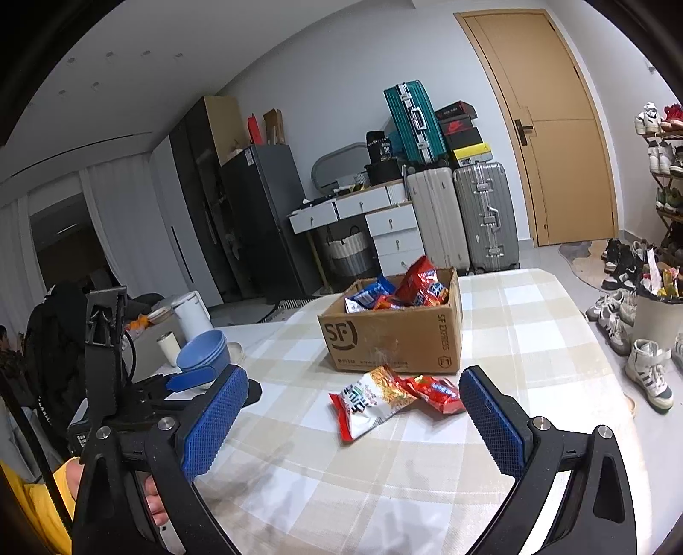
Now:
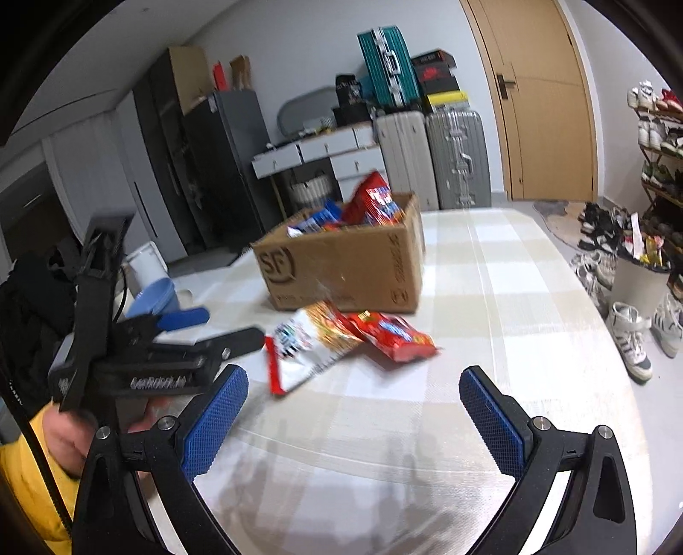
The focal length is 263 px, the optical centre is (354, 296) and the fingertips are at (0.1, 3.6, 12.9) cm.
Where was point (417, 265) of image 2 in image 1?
[458, 333]
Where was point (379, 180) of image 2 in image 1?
[427, 263]
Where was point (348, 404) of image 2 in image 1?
[405, 448]
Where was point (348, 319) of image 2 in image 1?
[404, 381]
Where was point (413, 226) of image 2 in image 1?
[455, 302]
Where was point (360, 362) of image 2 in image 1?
[414, 415]
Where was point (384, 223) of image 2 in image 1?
[433, 301]
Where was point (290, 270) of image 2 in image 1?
[352, 338]
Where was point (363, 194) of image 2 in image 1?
[414, 276]
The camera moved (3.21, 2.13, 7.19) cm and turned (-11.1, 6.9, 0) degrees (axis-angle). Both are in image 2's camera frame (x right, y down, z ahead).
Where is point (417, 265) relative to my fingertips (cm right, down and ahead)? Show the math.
In image 1: (458, 333)
Lens distortion: too large to triangulate
Depth: about 31.8 cm
Right of the camera: about 7.8 cm
Down from the camera: about -3.9 cm
Offset = (right, down, depth) - fingertips = (7.8, -3.9, 31.8) - (0.1, 3.6, 12.9) = (7.7, -7.5, 18.9) cm
Is that point where the fingertips would close? no
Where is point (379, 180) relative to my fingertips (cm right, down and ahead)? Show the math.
In image 1: (427, 263)
Lens distortion: too large to triangulate
Depth: about 30.5 cm
Right of the camera: about 3.1 cm
Down from the camera: about -14.6 cm
Offset = (right, down, depth) - fingertips = (3.1, -14.6, 30.5) - (0.1, 3.6, 12.9) = (3.0, -18.2, 17.6) cm
Is that point where the fingertips would close? no
